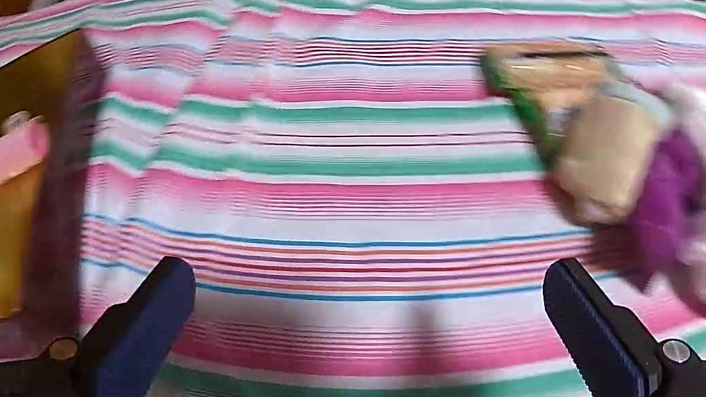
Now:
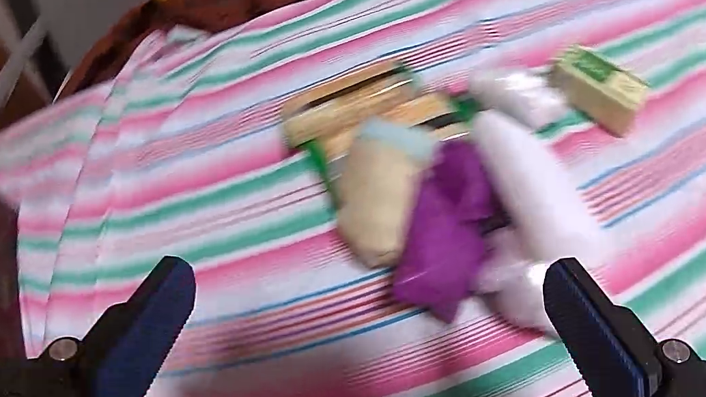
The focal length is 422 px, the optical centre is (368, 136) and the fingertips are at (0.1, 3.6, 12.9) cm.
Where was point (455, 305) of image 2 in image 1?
[652, 275]
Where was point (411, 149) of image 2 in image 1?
[659, 118]
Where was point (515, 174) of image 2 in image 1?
out of view
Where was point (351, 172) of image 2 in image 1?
[596, 124]
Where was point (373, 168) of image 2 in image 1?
[624, 125]
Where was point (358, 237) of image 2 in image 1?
[590, 187]
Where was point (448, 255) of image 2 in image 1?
[677, 219]
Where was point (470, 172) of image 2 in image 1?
[689, 155]
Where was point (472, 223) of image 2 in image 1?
[686, 200]
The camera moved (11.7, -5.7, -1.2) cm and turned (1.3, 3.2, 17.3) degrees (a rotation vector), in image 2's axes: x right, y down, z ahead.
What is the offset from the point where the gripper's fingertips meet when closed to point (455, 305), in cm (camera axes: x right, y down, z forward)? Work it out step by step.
Same point in image 1: (652, 275)
Lens distortion: too large to triangulate
Depth ≈ 19.7 cm
Right of the camera ≈ 4.4 cm
Down from the camera ≈ 8.6 cm
Offset = (right, down, depth) - fingertips = (4.4, 8.6, 19.7) - (0.1, 3.6, 12.9) = (4.3, 5.0, 6.8) cm
Is that point where the fingertips would close? no
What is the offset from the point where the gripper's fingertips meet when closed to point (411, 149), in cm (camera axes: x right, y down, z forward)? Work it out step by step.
Same point in image 1: (659, 118)
Lens distortion: too large to triangulate
Depth ≈ 21.5 cm
Right of the camera = (x - centre x) × depth / focal length = (411 - 368) × 21.5 / 422 = 2.2 cm
Down from the camera = (y - centre y) × depth / focal length = (149 - 136) × 21.5 / 422 = 0.7 cm
Offset = (right, down, depth) - fingertips = (2.2, 0.7, 21.5) - (0.1, 3.6, 12.9) = (2.1, -2.9, 8.6) cm
Is that point where the fingertips would close? no
